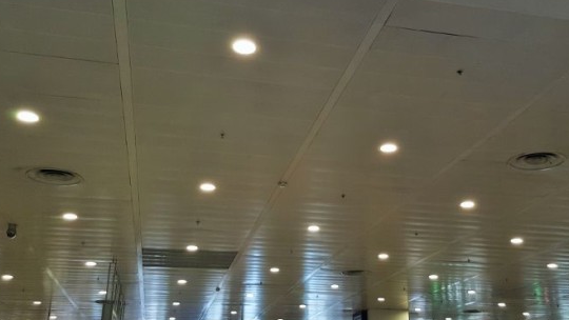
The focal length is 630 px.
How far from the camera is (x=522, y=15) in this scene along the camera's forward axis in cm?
427

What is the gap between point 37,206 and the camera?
363 inches

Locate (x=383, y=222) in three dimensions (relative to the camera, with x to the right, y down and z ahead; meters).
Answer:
(1.54, 0.98, 9.75)

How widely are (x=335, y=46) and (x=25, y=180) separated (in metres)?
5.02

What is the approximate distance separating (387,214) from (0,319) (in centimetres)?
1663

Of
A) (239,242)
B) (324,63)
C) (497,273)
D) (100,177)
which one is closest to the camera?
(324,63)

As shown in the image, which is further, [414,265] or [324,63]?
[414,265]

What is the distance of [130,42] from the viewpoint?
15.6 ft

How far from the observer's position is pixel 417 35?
4557 millimetres

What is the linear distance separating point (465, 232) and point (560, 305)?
9.51 m

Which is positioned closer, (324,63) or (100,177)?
(324,63)

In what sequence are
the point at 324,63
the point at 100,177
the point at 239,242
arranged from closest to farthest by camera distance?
the point at 324,63
the point at 100,177
the point at 239,242

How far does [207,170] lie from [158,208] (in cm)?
188

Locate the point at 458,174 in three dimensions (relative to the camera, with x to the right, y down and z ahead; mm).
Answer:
(2137, 174, 7580)

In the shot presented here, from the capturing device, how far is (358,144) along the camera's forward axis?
6703mm

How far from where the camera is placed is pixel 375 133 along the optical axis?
6.38 metres

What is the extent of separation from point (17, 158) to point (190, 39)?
3.60 meters

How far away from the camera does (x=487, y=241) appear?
1086 cm

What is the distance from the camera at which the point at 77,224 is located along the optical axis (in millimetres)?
10051

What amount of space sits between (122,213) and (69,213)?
2.61ft

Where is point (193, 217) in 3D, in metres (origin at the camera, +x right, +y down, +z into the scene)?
(-1.35, 0.86, 9.59)

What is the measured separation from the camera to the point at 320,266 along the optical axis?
13017 millimetres

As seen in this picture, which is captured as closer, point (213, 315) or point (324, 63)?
point (324, 63)
